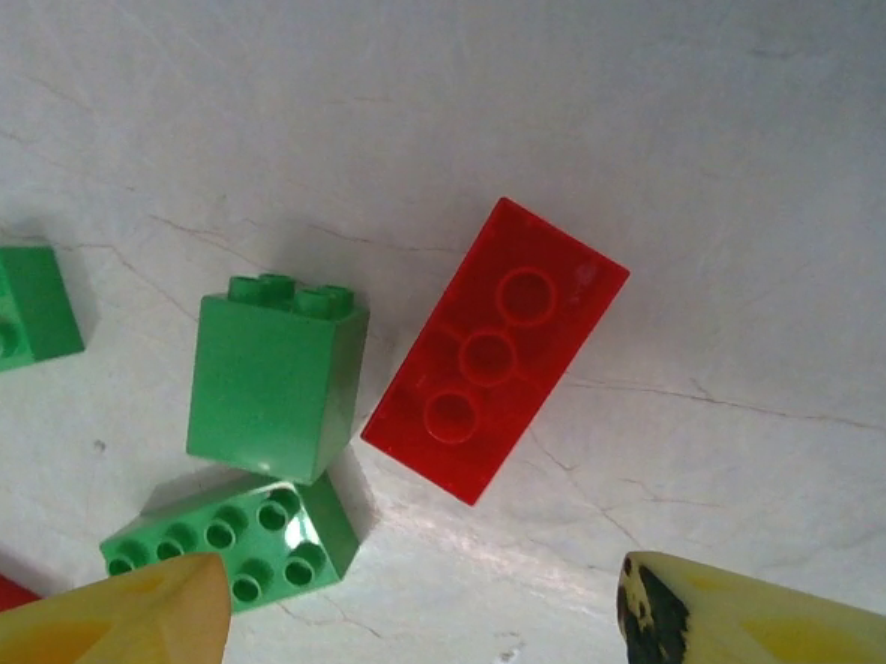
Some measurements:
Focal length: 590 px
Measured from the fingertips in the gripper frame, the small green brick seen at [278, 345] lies 0.031 meters to the left, 0.018 meters up and 0.050 meters forward.
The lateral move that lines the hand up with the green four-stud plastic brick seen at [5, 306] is 0.109 meters to the left.
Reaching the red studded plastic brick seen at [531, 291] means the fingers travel 0.024 meters to the right, 0.030 meters up and 0.054 meters forward.
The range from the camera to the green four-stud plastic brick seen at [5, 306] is 0.154 meters.
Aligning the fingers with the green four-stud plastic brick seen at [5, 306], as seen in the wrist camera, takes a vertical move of 0.018 meters up.
